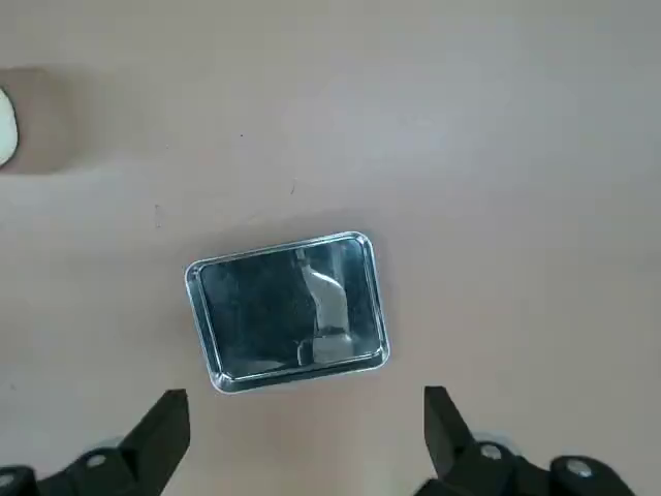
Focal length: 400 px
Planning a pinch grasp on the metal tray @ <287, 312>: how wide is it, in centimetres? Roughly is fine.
Approx. 27 cm
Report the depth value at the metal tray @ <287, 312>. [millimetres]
Approx. 581 mm
